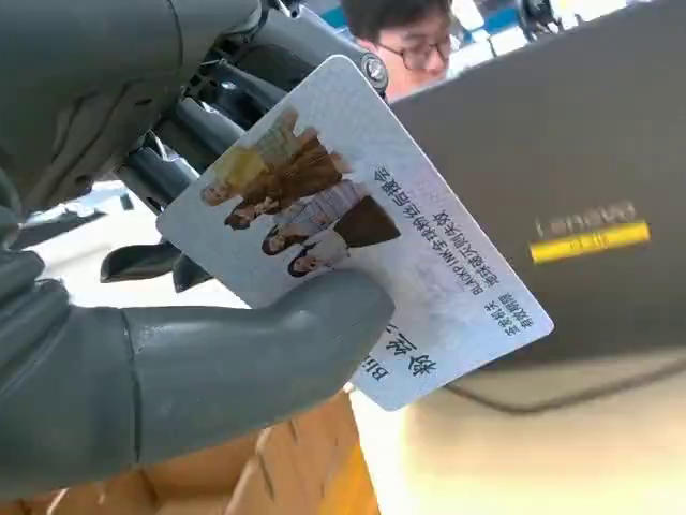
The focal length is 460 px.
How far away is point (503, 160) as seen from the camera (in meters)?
0.287

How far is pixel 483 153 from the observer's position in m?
0.288

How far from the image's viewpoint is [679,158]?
0.847ft

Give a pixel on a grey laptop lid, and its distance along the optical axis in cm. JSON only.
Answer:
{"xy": [626, 173], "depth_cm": 27.0}

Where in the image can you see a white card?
(358, 230)

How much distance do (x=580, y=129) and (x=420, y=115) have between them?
0.094m

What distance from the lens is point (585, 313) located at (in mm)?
325

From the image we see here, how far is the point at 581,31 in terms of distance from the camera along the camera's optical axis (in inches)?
9.60

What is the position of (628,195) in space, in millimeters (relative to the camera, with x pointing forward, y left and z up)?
(276, -176, 38)

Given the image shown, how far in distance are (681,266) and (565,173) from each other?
100 mm

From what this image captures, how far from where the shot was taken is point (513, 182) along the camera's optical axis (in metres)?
0.292

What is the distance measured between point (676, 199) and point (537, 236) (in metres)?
0.082

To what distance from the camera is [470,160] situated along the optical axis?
11.50 inches

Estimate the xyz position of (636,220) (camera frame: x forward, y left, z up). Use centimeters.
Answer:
(28.2, -18.5, 2.3)

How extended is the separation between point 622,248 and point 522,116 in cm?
11.1

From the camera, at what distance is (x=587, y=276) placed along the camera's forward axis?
309mm
